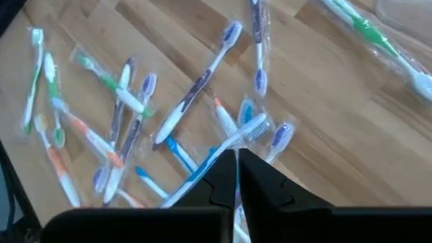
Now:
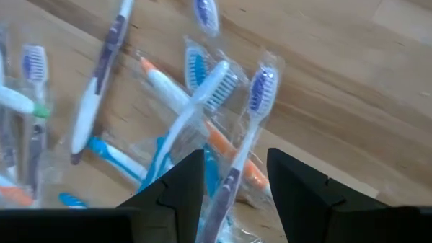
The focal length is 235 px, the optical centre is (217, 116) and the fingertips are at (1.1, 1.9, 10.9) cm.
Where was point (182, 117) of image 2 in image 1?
[230, 139]
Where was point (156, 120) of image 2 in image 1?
[213, 136]
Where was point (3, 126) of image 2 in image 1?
[118, 115]
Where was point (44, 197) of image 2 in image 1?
[128, 165]
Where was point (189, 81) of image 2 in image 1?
[240, 119]
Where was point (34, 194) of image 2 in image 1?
[124, 161]
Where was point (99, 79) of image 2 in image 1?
[186, 103]
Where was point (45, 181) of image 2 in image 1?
[132, 155]
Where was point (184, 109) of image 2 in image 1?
[232, 135]
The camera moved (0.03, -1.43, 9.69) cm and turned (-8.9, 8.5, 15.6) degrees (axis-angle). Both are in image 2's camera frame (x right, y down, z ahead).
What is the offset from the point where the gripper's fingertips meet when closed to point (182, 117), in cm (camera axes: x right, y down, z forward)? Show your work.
Same point in image 1: (230, 139)
Lens distortion: small
Without the rotation = (230, 139) rotated by (8.9, -8.5, -15.6) degrees = (196, 103)
Shift in x = 196 - 182 = 14 px
Pixels from centre = 196 - 217 = -21 px
Depth = (focal length × move right - pixels from centre × move ahead) / shift = (235 × 0.03 - (-21) × 9.69) / 14 = (7.05 - (-203.49)) / 14 = 210.54 / 14 = 15.0 cm
Right of the camera = (x - centre x) × depth / focal length = (182 - 217) × 15.0 / 235 = -2.2 cm
Down from the camera = (y - centre y) × depth / focal length = (117 - 116) × 15.0 / 235 = 0.1 cm
Offset = (right, down, depth) - fingertips = (-2.2, 0.1, 15.0) - (1.1, 1.9, 10.9) = (-3.3, -1.8, 4.1) cm
Would the fingertips close on that exact spot? no
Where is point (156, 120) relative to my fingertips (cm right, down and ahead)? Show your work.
Same point in image 1: (213, 136)
Lens distortion: small
Without the rotation = (213, 136) rotated by (8.9, -8.5, -15.6) degrees = (179, 105)
Shift in x = 179 - 156 = 23 px
Pixels from centre = 179 - 217 = -38 px
Depth = (focal length × move right - pixels from centre × move ahead) / shift = (235 × 0.03 - (-38) × 9.69) / 23 = (7.05 - (-368.22)) / 23 = 375.27 / 23 = 16.3 cm
Right of the camera = (x - centre x) × depth / focal length = (156 - 217) × 16.3 / 235 = -4.2 cm
Down from the camera = (y - centre y) × depth / focal length = (120 - 116) × 16.3 / 235 = 0.3 cm
Offset = (right, down, depth) - fingertips = (-4.2, 0.3, 16.3) - (1.1, 1.9, 10.9) = (-5.3, -1.6, 5.4) cm
Would the fingertips close on that exact spot? no
